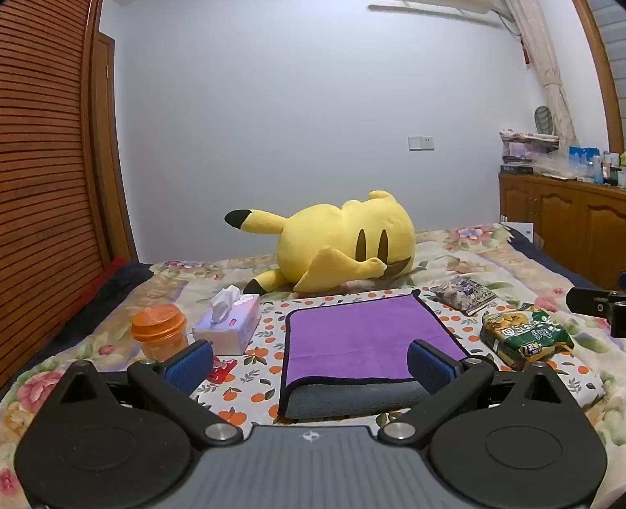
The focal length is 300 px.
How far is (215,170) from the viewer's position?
1.781 meters

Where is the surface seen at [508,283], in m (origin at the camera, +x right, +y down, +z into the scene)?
(0.522, 0.070, 0.684)

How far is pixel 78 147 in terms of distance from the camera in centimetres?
72.1

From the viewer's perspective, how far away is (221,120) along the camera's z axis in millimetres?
1698

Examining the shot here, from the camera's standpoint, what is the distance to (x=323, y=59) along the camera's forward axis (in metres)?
1.611

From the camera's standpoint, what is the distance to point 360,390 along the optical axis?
1.165ft

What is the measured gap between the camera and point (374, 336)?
0.522 metres

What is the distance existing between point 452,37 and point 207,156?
188.5cm

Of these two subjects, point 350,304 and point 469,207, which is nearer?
point 350,304

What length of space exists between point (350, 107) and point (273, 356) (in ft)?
5.403

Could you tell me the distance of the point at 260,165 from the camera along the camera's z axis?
70.22 inches

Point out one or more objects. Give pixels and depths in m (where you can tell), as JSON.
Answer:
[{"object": "orange-dotted cloth", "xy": [265, 356], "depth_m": 0.496}, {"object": "yellow plush", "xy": [342, 243]}]

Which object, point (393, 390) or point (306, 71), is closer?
point (393, 390)

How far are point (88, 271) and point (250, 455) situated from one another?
1003mm

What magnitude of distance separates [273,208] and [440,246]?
1.103m

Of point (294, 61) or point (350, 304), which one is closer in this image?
point (350, 304)

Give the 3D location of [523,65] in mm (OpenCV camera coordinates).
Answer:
(1597, -1482, 1548)

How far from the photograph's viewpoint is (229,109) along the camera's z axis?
1681mm
